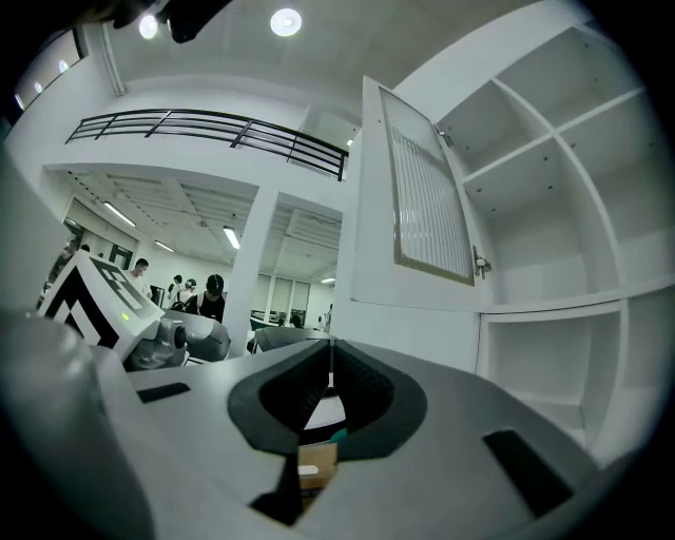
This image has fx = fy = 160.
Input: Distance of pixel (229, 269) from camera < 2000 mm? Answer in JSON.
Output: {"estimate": false}
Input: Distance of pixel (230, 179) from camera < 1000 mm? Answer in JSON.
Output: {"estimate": false}
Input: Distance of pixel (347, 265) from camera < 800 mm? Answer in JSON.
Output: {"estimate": false}
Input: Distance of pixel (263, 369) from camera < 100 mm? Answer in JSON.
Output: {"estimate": true}
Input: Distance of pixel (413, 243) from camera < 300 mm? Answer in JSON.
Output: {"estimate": true}
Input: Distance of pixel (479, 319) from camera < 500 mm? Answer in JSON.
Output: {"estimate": true}
